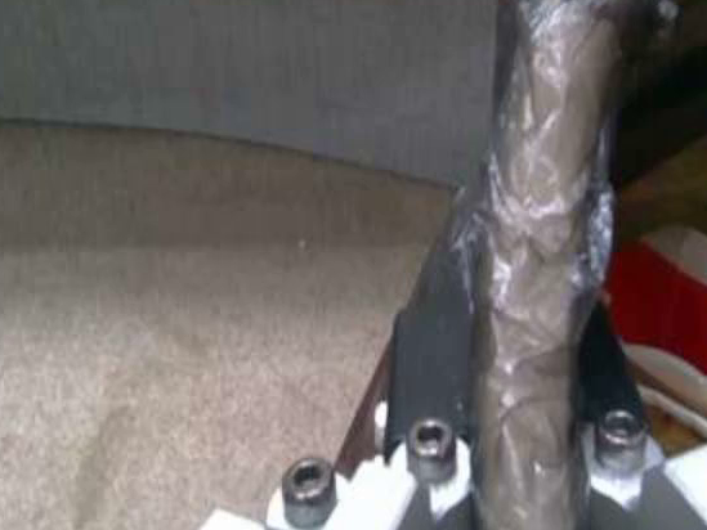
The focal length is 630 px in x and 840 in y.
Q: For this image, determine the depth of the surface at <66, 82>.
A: Approximately 62.8cm.
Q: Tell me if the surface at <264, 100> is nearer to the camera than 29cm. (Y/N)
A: N.
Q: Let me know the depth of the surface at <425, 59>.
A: Approximately 55.0cm.
